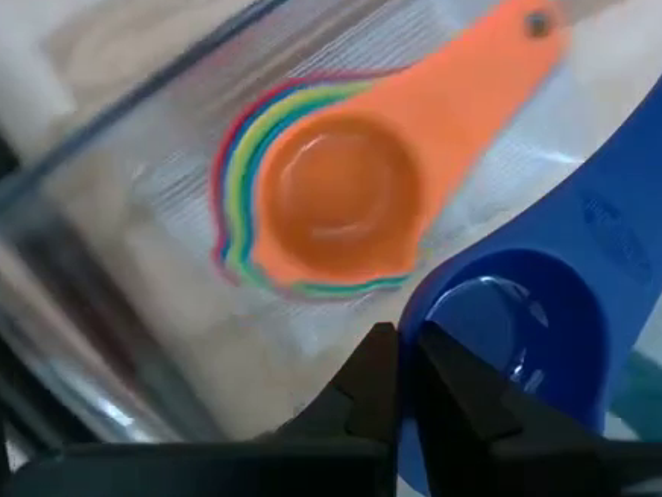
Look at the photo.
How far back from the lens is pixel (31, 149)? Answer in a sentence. Along the camera's viewing axis, pixel (31, 149) is 21.9 centimeters out.
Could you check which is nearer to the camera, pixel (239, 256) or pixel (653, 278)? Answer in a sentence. Of pixel (239, 256) and pixel (653, 278), the one in front from the camera's view is pixel (653, 278).
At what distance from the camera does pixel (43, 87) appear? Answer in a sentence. Relative to the camera, pixel (43, 87) sits at a depth of 21.2 centimeters.
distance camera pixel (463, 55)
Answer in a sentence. Seen from the camera, pixel (463, 55) lies at a depth of 23.3 centimeters.
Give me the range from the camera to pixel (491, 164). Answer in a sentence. Looking through the camera, pixel (491, 164) is about 25.4 centimeters away.
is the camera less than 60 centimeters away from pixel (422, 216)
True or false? True.
